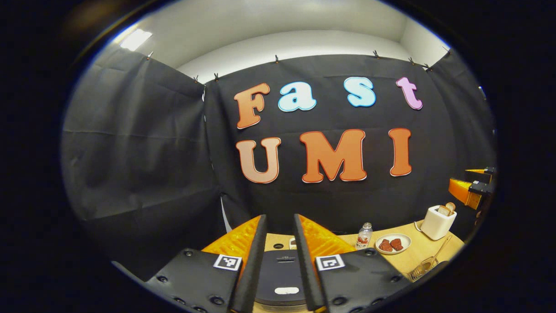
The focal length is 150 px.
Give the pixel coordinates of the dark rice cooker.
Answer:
[279,271]

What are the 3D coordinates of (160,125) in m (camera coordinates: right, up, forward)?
(-0.694, 0.209, 0.640)

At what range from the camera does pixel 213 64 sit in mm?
1454

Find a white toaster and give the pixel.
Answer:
(437, 221)

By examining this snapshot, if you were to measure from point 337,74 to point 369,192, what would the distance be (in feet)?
2.652

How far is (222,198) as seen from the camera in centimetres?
110.8

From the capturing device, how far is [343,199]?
0.725 metres

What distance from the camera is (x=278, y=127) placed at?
2.914 ft

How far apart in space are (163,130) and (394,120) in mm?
1312

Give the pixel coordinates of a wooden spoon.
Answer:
(435,256)

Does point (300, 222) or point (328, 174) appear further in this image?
point (328, 174)

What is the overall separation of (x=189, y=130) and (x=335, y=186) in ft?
3.446

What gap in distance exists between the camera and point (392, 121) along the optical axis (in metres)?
0.587

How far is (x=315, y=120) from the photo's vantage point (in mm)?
788

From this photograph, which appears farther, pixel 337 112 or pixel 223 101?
pixel 223 101

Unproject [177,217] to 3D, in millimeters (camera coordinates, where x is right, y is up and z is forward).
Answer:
(-565, -389, 614)

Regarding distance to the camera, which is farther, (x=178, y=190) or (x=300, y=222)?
(x=178, y=190)

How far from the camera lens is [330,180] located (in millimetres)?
761

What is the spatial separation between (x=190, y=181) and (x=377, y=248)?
3.749ft

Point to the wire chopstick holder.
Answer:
(418,271)

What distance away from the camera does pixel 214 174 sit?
1084mm
